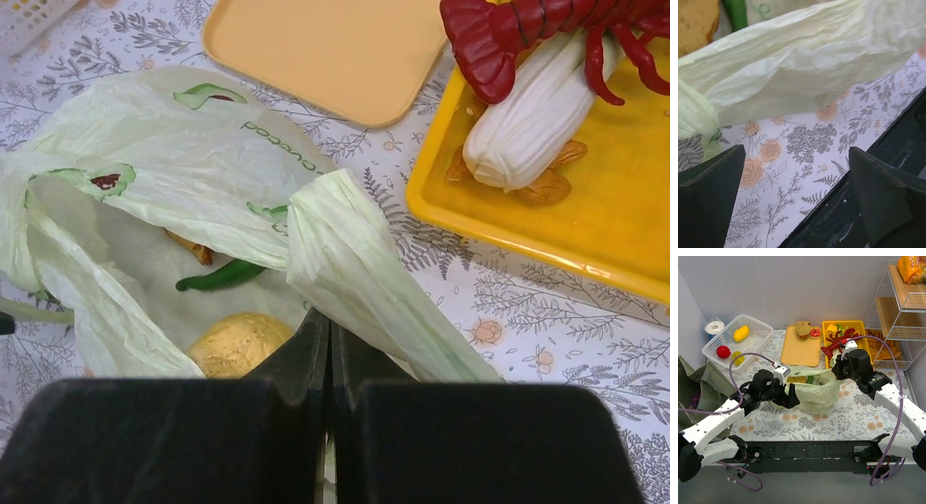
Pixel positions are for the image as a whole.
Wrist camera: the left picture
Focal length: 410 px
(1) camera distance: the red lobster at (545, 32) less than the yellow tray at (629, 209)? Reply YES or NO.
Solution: YES
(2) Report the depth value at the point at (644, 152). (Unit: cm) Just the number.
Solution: 31.3
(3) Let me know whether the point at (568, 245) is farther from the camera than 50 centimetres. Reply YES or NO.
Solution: NO
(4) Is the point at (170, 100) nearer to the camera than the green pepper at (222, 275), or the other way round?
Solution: point at (170, 100)
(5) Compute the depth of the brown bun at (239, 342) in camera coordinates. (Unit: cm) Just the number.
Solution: 30.1
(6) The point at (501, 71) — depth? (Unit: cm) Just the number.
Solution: 27.6
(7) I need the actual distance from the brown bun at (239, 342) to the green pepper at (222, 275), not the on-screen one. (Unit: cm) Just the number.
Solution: 6.6
